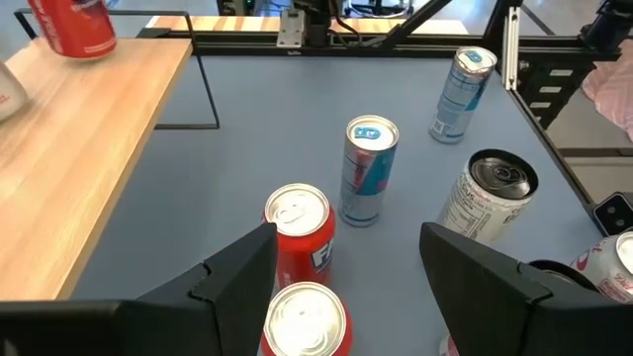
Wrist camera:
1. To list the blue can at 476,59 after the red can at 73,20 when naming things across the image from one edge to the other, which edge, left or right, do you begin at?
Left
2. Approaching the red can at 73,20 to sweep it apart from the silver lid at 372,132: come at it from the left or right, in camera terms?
Right
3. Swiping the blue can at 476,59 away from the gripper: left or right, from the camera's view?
Right
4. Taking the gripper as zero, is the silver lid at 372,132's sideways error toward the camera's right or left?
Right
